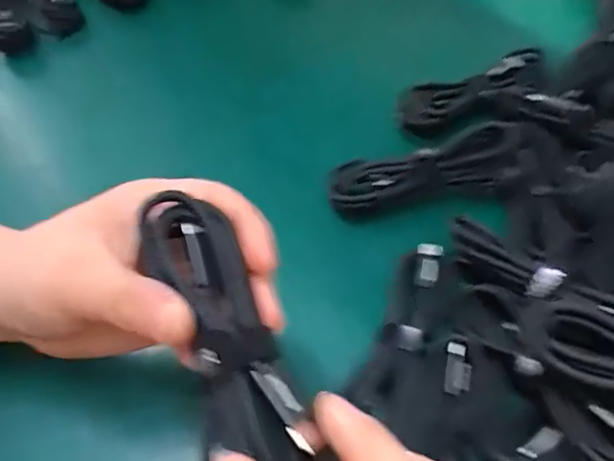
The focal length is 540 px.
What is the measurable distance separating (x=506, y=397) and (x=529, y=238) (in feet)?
0.290

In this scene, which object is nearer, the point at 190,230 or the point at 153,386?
the point at 190,230

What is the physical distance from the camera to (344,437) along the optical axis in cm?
14.0

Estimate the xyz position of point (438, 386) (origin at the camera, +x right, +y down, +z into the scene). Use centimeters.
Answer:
(6.1, 7.3, 25.4)

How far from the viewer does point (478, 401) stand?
0.247 m

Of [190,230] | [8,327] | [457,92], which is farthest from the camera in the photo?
[457,92]

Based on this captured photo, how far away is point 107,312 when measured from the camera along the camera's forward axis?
0.173 m

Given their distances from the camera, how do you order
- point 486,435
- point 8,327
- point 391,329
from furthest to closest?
point 391,329, point 486,435, point 8,327

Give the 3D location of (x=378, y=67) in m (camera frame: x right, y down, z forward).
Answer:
(0.082, -0.188, 0.615)

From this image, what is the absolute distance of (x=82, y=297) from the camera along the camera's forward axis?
177mm

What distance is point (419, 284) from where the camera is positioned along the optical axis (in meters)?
0.281

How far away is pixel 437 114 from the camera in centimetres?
35.2

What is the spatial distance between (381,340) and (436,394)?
37 mm

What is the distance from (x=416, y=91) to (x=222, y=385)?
0.252 metres

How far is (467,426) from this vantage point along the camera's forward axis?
0.796 ft

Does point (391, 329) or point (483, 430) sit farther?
point (391, 329)

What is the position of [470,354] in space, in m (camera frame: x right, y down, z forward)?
(0.077, 0.059, 0.257)

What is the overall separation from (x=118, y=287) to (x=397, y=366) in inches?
5.70

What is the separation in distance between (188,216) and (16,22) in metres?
0.321

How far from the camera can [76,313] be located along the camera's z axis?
0.181 meters

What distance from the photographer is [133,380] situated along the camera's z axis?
11.39 inches

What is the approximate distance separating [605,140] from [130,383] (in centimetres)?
29.9
